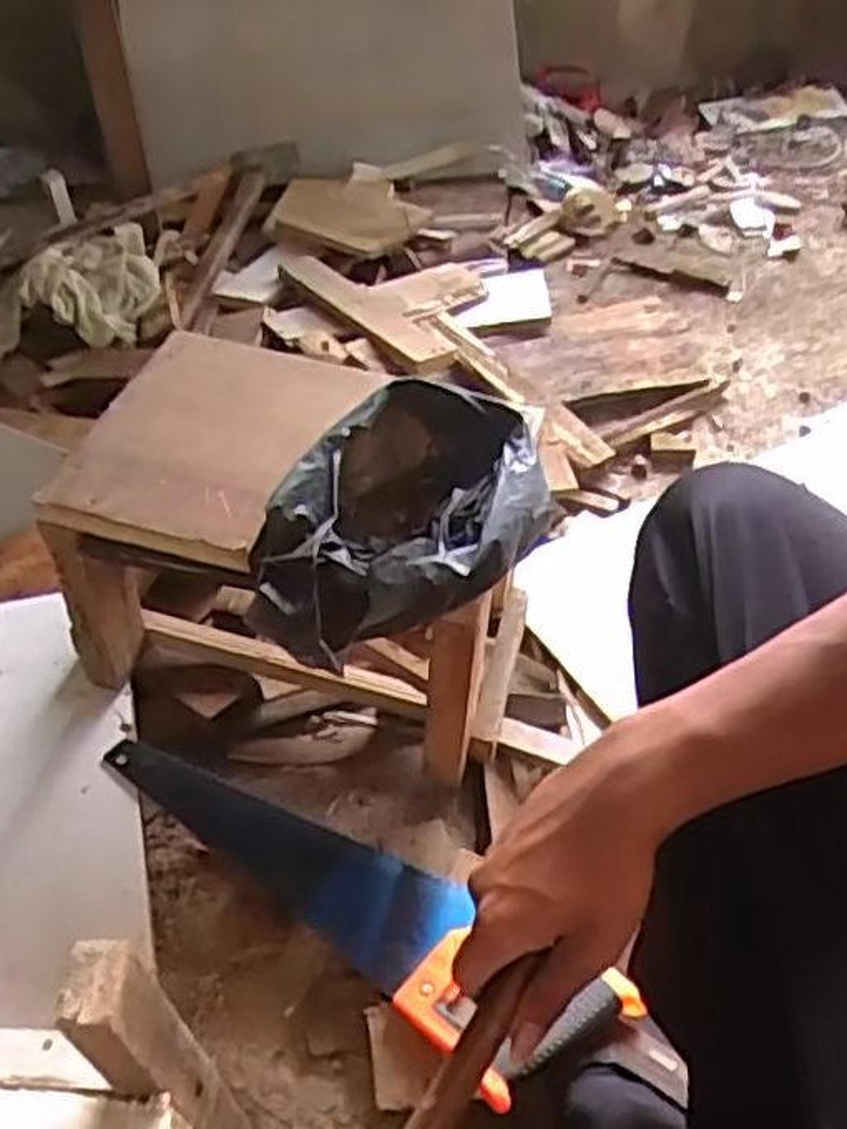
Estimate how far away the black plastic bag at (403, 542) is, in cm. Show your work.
Endpoints: (258, 634), (523, 412)
Actual size ≈ 22.7 cm
Size in pixels = √((523 - 258)² + (634 - 412)²) = 346 px
Focal length ≈ 1020 px
Depth = focal length × actual size / size in pixels = 1020 × 22.7 / 346 = 66.9 cm
